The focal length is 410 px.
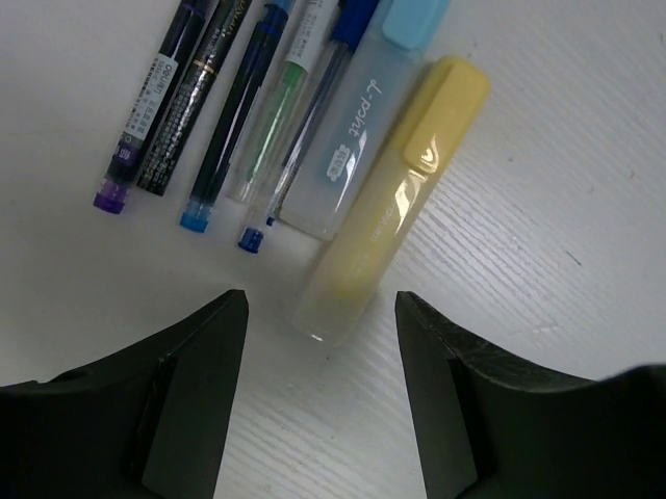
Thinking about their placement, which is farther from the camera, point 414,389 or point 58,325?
point 58,325

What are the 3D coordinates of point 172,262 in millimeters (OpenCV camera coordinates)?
(-62, 3, 154)

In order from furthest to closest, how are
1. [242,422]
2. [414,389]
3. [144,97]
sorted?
1. [242,422]
2. [144,97]
3. [414,389]

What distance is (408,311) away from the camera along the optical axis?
123mm

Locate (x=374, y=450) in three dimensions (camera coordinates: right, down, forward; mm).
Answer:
(16, 83, 173)

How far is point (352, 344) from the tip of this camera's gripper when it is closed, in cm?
2.9

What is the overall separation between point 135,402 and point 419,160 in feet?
0.387

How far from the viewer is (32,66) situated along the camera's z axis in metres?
0.141

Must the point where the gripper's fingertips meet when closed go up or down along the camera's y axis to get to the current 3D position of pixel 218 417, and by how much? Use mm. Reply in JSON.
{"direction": "down", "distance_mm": 29}

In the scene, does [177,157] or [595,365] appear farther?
[595,365]

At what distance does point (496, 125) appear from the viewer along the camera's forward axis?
0.164m

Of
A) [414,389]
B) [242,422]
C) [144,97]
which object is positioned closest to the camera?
[414,389]

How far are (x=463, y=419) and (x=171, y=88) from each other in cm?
13.8

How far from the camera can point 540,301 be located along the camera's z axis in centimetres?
17.5

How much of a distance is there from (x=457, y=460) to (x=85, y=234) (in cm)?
14.4

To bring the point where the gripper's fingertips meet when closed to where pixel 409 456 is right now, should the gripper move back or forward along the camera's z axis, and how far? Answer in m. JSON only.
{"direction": "forward", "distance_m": 0.026}

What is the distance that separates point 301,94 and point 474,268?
9.8 cm

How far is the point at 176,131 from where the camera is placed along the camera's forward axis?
0.468 ft

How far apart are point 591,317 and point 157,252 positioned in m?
0.185

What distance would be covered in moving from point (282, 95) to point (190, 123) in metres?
0.034

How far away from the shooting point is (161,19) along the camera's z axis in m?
0.144

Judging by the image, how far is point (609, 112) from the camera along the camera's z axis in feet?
0.554

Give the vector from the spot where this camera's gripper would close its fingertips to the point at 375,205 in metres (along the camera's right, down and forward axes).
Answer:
(0.020, -0.035, 0.002)

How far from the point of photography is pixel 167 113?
14.6 cm

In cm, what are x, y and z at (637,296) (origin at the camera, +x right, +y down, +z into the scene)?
(13.5, 1.9, 18.0)

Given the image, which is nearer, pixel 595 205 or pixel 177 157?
pixel 177 157

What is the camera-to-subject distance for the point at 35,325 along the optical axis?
150 mm
